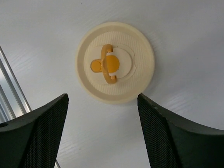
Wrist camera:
How wide is the round cream orange-handled lid at column 115, row 63, so I know how far to open the claw? Roughly is fine. Use a full sentence.
Answer: For the round cream orange-handled lid at column 115, row 63, the width is 11cm.
